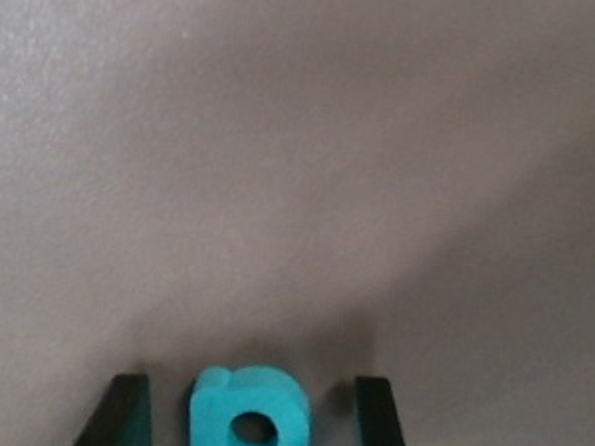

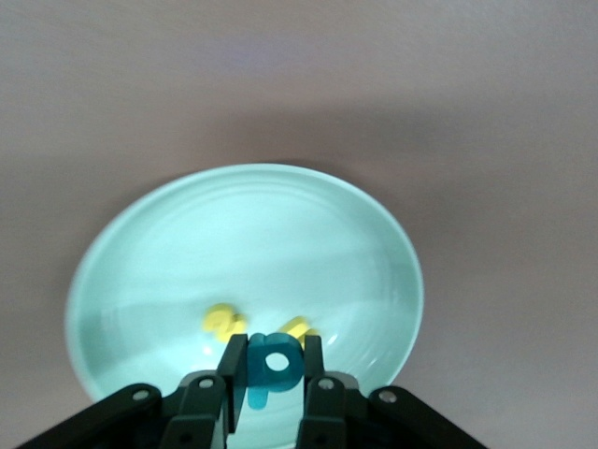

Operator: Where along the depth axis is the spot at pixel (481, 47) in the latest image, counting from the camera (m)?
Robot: About 0.20 m.
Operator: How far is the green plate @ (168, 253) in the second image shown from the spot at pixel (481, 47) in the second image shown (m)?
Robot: About 0.21 m.
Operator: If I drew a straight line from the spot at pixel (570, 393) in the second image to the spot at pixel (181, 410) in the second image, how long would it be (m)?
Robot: About 0.37 m.
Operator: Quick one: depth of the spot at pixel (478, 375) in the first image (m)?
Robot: About 0.17 m.
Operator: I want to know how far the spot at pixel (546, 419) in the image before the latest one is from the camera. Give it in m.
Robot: About 0.17 m.
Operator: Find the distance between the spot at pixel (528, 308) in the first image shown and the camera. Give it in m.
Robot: About 0.16 m.
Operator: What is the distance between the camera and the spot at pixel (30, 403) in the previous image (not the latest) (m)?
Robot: About 0.17 m.
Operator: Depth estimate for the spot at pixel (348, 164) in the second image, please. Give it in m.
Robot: About 0.21 m.
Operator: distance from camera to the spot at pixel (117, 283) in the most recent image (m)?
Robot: About 0.20 m.
